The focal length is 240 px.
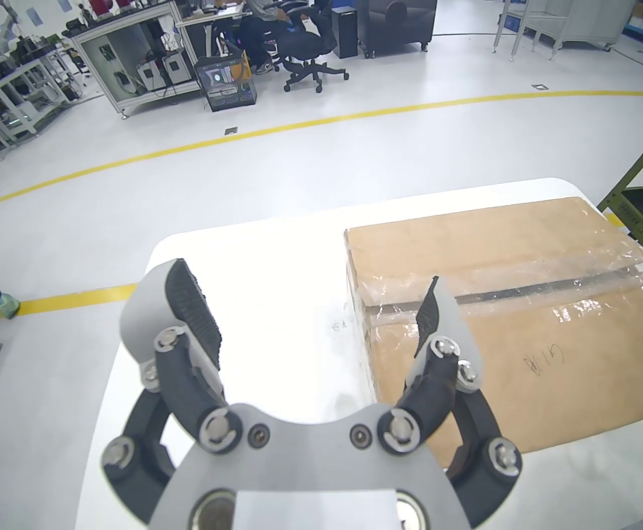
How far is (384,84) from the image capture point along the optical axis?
2285mm

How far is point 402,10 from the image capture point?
238.1 centimetres

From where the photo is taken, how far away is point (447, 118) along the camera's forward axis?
1840 mm

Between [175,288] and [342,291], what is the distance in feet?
1.190

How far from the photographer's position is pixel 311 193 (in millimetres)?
1512

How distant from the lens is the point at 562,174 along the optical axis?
1.383 metres

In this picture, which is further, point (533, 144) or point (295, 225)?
point (533, 144)

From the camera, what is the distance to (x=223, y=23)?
2.145 meters

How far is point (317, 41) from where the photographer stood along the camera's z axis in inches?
83.10

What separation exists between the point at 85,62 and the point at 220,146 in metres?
1.778

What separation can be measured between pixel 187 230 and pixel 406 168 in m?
1.443

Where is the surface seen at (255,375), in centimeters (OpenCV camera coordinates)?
(-8.9, 16.9, 37.3)

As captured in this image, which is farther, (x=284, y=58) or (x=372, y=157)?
(x=284, y=58)

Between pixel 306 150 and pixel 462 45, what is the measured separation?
2.840m

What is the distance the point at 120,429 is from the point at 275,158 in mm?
1771

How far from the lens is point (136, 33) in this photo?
2.199 metres

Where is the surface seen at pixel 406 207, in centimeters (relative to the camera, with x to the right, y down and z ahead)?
(20.6, -13.3, 52.5)

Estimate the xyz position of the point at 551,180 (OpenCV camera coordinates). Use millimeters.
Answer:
(557, -203, 520)

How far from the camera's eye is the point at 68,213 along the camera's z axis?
1694 mm

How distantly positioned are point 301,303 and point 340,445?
37.8 cm

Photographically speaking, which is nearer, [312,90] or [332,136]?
[332,136]

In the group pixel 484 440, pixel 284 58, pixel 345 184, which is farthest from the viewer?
pixel 284 58

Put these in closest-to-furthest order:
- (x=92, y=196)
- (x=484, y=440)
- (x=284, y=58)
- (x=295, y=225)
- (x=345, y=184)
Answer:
(x=484, y=440) → (x=295, y=225) → (x=345, y=184) → (x=92, y=196) → (x=284, y=58)
